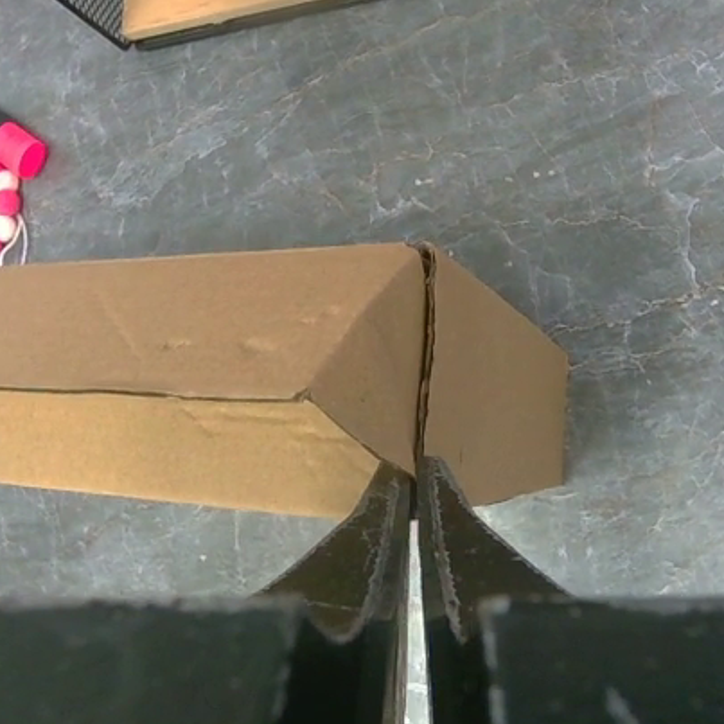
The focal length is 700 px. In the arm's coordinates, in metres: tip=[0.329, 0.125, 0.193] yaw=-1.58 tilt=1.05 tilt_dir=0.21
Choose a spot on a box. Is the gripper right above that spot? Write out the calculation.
Box: pixel (239, 381)
Going straight down, the gripper lands at: (525, 473)
Error right in the image ≈ -0.021 m
Error up in the image ≈ 0.017 m
Image right, in the arm's axes = (cos(yaw), sin(yaw)) = (cos(-1.58), sin(-1.58)) = (-0.009, -1.000)
Image up, in the arm's axes = (-sin(yaw), cos(yaw)) = (1.000, -0.009)
Move = error right × image right + error up × image up = -0.021 × (-0.009, -1.000) + 0.017 × (1.000, -0.009) = (0.017, 0.021) m
New position = tip + move = (0.329, 0.125) + (0.017, 0.021) = (0.346, 0.146) m
Distance to move = √(0.017² + 0.021²) = 0.027 m
Lined up (within 0.02 m)? 0.027 ≥ 0.02, so no
